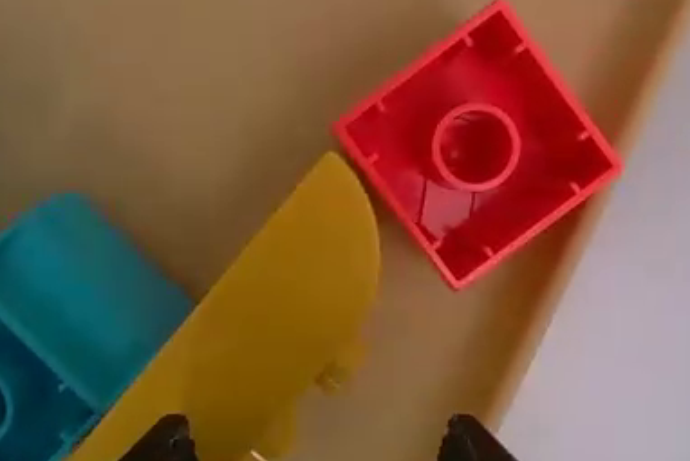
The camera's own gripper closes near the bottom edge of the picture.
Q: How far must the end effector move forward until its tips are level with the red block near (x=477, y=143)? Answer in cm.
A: It's 3.7 centimeters.
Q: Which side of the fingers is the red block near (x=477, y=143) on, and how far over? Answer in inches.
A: 1.0 inches to the right, approximately.
